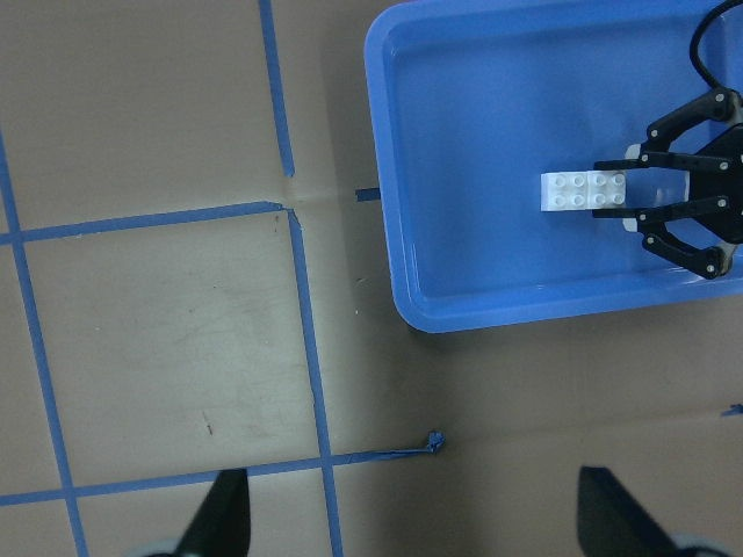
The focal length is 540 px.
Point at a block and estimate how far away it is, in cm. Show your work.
Location: (579, 192)
Opposite edges: (542, 192), (625, 189)
Size in pixels = √((625 − 542)² + (192 − 189)²) = 83 px
True size ≈ 6.9 cm
Distance = focal length × true size / size in pixels = 540 × 6.9 / 83 = 44.9 cm
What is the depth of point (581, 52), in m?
0.456
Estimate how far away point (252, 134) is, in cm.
45.9
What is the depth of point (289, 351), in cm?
48.6
